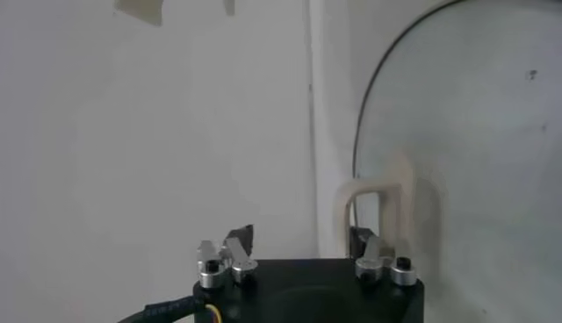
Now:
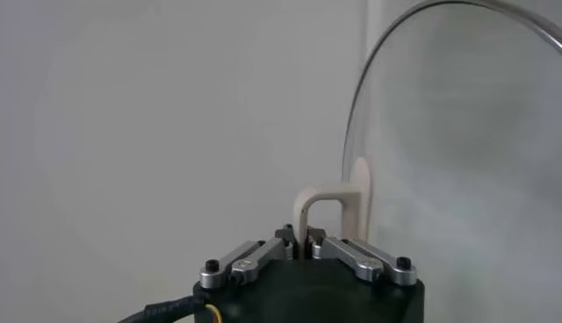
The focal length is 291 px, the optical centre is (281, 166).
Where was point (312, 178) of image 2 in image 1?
[272, 198]
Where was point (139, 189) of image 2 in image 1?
[89, 221]
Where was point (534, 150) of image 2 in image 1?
[449, 188]
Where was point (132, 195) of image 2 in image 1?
[82, 228]
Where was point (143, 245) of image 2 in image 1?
[99, 279]
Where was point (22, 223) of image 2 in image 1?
out of view
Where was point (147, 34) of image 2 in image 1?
[86, 59]
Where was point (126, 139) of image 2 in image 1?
[70, 169]
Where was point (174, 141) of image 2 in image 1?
[123, 169]
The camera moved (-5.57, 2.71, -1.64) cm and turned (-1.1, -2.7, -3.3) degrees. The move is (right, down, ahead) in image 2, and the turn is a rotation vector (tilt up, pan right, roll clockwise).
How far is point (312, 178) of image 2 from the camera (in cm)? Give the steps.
In image 1: (272, 198)
Lens distortion: small
Without the rotation = (272, 198) rotated by (1.1, 2.7, 3.3) degrees = (284, 192)
Parallax in x = 284 − 312 = -28 px
Pixels from centre = 284 − 281 = 3 px
Depth = (focal length × move right − pixels from centre × move ahead) / parallax = (291 × (-5.57) − 3 × (-1.64)) / (-28) = (-1620.87 − (-4.92)) / (-28) = -1615.95 / (-28) = 57.7 cm
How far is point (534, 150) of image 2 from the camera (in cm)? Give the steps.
In image 1: (449, 188)
Lens distortion: small
Without the rotation = (449, 188) rotated by (1.1, 2.7, 3.3) degrees = (466, 193)
Parallax in x = 466 − 534 = -68 px
Pixels from centre = 466 − 281 = 185 px
Depth = (focal length × move right − pixels from centre × move ahead) / parallax = (291 × (-5.57) − 185 × (-1.64)) / (-68) = (-1620.87 − (-303.4)) / (-68) = -1317.47 / (-68) = 19.4 cm
